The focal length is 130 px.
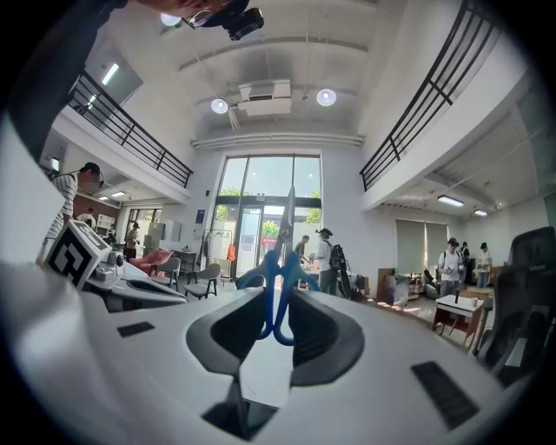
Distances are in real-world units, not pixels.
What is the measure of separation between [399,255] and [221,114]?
25.827ft

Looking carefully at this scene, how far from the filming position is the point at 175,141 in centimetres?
327.9

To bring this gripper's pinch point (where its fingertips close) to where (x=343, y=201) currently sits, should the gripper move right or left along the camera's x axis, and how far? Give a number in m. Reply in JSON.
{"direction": "right", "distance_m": 1.868}

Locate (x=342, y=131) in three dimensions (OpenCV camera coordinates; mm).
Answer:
(2280, -3351, 3931)

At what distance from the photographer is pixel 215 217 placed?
412.9 centimetres

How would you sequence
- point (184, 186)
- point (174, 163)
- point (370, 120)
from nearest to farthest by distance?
point (370, 120) → point (174, 163) → point (184, 186)

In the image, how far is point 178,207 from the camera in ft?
13.320

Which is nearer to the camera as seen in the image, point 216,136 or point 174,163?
point 174,163

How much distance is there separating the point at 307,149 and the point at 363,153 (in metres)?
1.899

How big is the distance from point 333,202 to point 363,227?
1.130m

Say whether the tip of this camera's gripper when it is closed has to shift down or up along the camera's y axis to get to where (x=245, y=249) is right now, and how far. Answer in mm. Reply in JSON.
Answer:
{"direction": "down", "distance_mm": 744}

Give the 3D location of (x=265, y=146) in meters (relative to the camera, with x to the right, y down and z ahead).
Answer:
(-0.513, -2.719, 4.210)

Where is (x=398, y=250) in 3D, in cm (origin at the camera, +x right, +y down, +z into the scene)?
(358.9, 82.1, 314.2)

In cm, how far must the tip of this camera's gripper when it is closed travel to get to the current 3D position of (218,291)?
355.4

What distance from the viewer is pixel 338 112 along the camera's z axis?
3.623 m

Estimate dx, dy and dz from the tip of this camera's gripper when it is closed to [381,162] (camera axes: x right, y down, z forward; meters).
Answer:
(2.597, -1.623, 2.558)

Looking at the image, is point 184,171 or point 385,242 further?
point 184,171

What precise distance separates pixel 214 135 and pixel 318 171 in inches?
173.91

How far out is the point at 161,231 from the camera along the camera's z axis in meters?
3.522

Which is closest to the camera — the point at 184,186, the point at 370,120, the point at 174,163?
the point at 370,120

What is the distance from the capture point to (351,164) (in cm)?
379.1

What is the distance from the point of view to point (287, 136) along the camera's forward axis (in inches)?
154.37

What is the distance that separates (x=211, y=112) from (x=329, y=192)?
531.9cm

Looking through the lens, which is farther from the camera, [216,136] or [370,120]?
[216,136]

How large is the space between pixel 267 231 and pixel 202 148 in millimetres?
4194

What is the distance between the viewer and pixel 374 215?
340.5 cm

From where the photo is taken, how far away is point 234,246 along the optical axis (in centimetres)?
362.3
